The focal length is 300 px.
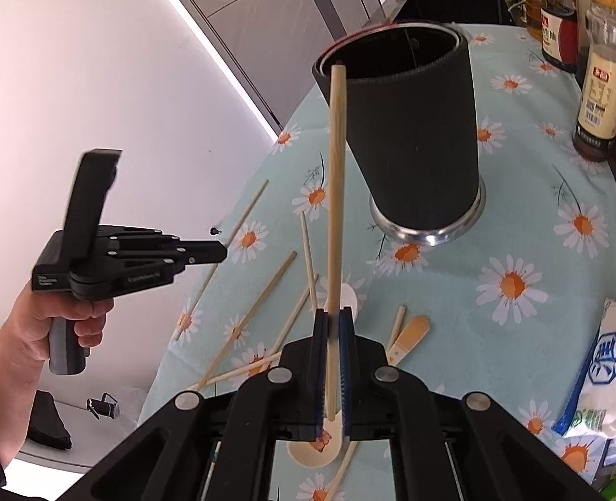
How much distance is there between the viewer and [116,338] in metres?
1.221

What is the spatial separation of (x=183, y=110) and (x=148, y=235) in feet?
4.490

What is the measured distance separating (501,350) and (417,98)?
0.188 m

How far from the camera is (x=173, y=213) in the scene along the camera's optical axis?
4.726 feet

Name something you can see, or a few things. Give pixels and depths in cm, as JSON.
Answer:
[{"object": "black utensil holder", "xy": [414, 128], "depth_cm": 15.9}]

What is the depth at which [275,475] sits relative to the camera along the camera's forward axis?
0.682 ft

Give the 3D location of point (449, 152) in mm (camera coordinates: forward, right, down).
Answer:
(177, 96, -67)

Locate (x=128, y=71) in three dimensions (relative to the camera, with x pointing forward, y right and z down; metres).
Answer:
(1.017, -0.870, -0.831)

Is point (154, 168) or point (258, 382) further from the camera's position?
point (154, 168)

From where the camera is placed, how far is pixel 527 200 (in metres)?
0.222

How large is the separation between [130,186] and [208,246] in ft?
4.087

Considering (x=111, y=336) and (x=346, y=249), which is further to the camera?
(x=111, y=336)

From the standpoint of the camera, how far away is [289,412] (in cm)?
7.0

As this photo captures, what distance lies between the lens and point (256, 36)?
1174 millimetres

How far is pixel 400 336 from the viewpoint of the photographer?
21.9 centimetres

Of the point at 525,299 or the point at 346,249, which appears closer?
the point at 525,299

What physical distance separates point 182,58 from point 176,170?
0.612m

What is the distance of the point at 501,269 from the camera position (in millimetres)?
210
